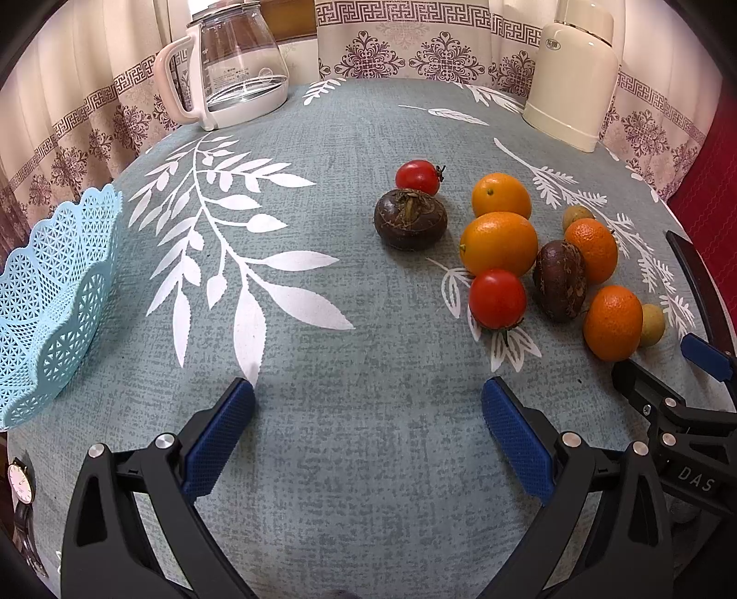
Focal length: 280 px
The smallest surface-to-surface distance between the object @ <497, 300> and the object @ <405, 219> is 35 millimeters.
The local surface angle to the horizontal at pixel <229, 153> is 0°.
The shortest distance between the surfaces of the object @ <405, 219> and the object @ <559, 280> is 50 millimeters.
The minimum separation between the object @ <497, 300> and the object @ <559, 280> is 10 millimeters.
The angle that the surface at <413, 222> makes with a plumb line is 61°.
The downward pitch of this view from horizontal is 56°.
